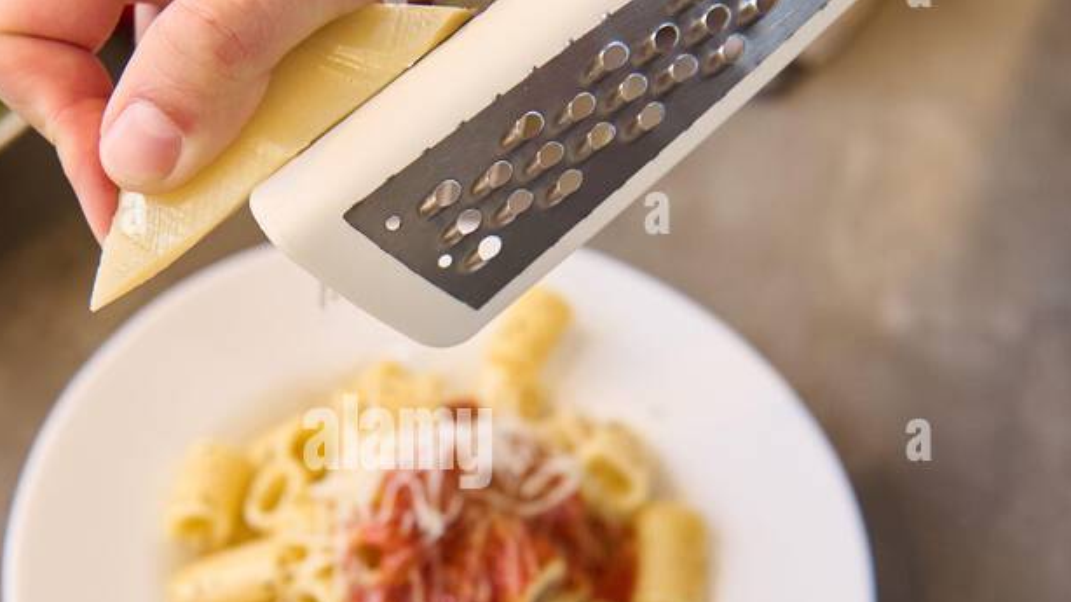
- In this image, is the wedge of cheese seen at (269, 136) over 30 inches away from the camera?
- nope
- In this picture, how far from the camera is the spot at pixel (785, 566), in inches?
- Somewhere near 22.9 inches.
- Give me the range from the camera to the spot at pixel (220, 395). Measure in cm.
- 62.1 centimeters from the camera.
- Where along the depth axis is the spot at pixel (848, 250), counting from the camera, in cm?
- Around 70.0 centimeters.
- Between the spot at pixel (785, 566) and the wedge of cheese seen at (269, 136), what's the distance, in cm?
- It comes to 22.4 centimeters.
